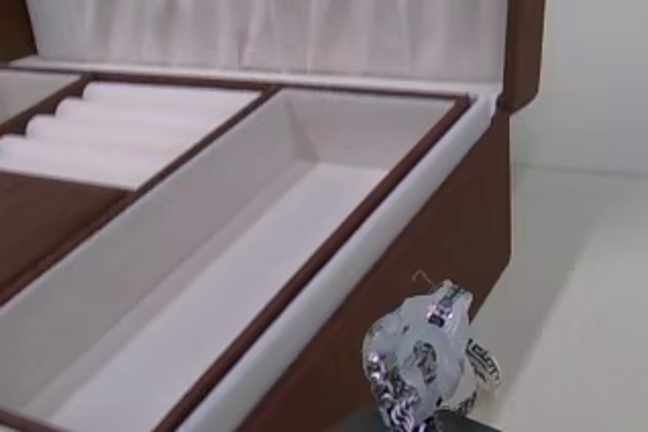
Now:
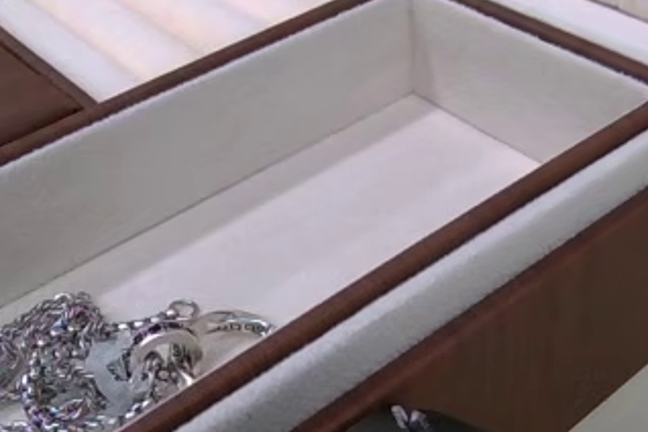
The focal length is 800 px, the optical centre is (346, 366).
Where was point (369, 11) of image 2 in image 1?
[266, 109]
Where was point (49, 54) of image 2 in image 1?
[75, 178]
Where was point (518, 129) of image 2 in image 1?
[374, 154]
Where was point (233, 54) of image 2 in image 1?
[201, 146]
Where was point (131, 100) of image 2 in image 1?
[153, 184]
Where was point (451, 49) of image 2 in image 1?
[322, 120]
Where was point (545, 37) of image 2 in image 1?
[379, 94]
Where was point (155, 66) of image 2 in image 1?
[152, 166]
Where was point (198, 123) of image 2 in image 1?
[195, 189]
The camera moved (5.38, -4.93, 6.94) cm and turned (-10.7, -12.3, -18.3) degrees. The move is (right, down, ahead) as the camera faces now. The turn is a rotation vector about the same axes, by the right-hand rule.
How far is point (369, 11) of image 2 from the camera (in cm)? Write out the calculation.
Match in image 1: (266, 109)
Lens distortion: small
Without the rotation = (266, 109) rotated by (10.7, 12.3, 18.3) degrees = (555, -56)
Parallax in x = 555 - 369 = 186 px
Pixels from centre = 555 - 346 = 209 px
Depth = (focal length · move right - pixels from centre · move ahead) / parallax = (800 · 5.38 - 209 · 6.94) / 186 = (4304 - 1450.46) / 186 = 2853.54 / 186 = 15.3 cm
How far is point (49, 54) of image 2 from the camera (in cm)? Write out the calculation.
Match in image 1: (75, 178)
Lens distortion: small
Without the rotation = (75, 178) rotated by (10.7, 12.3, 18.3) degrees = (339, -28)
Parallax in x = 339 - 49 = 290 px
Pixels from centre = 339 - 346 = -7 px
Depth = (focal length · move right - pixels from centre · move ahead) / parallax = (800 · 5.38 - (-7) · 6.94) / 290 = (4304 - (-48.58)) / 290 = 4352.58 / 290 = 15.0 cm
